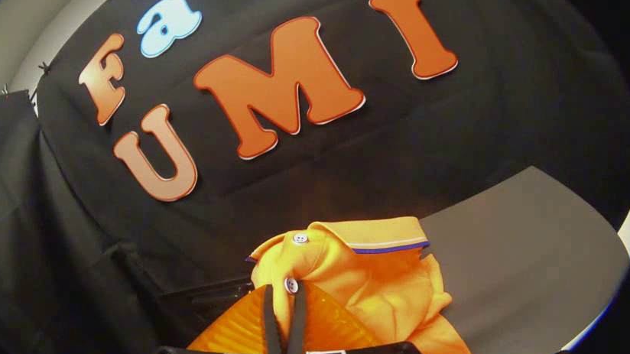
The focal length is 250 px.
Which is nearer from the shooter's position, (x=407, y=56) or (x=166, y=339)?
(x=407, y=56)

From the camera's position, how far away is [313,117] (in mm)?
656

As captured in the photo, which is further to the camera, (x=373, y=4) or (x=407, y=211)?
(x=407, y=211)

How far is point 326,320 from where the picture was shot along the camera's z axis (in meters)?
0.095

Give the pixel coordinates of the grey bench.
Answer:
(522, 259)

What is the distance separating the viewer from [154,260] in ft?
2.780

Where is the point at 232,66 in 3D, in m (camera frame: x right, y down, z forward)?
(-0.215, -0.349, 0.598)

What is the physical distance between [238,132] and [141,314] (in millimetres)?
921

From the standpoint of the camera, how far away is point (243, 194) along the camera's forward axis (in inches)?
29.67

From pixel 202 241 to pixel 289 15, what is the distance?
918 millimetres

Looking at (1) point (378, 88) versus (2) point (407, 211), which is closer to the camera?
(1) point (378, 88)

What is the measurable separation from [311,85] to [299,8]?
0.270 meters

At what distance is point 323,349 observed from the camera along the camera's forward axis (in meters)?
0.074

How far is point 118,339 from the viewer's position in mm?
519

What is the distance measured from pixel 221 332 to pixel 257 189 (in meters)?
0.680

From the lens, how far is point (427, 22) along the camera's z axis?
21.18 inches

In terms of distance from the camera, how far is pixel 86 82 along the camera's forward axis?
61.9 centimetres

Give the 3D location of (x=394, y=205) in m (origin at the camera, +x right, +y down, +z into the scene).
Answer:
(0.249, 0.099, 0.753)

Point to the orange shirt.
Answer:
[377,274]
